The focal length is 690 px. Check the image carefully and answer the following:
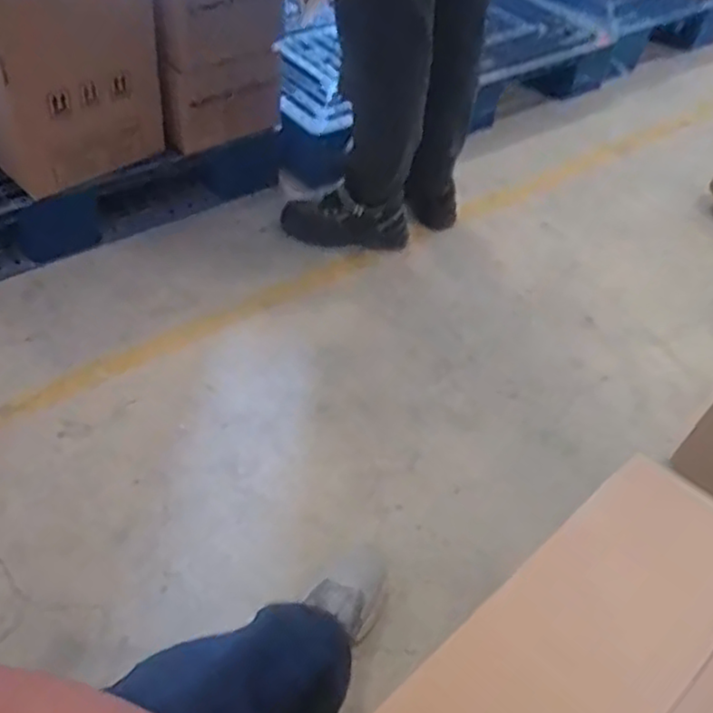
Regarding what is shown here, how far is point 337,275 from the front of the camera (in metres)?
1.461

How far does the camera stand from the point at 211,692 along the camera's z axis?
574 millimetres

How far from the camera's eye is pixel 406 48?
1.271 m

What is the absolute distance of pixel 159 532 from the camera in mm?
1034

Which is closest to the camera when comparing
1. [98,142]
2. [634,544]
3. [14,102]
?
[634,544]

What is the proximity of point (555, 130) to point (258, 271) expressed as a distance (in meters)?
1.028

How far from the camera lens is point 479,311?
1.476 m

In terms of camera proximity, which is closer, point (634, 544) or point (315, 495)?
point (634, 544)

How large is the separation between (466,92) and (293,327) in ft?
1.881

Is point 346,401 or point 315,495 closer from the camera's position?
point 315,495

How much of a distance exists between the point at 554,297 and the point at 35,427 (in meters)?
1.082

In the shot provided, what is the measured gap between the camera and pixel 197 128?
1428 mm

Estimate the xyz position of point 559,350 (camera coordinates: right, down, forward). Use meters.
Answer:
(0.410, -0.010, 1.451)

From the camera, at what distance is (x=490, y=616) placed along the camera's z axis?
612 millimetres

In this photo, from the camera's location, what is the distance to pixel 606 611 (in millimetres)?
630

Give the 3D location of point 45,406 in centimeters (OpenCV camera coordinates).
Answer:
(-54.2, 8.8, 115.3)

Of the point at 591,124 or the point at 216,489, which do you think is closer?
the point at 216,489

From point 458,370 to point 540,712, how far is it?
843 mm

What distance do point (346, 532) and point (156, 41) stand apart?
3.106ft

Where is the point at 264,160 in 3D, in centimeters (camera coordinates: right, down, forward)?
(-21.8, -45.8, 161.0)

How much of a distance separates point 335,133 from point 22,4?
2.421 feet

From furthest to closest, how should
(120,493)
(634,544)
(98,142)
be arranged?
(98,142) > (120,493) > (634,544)

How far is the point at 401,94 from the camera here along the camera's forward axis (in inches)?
52.47
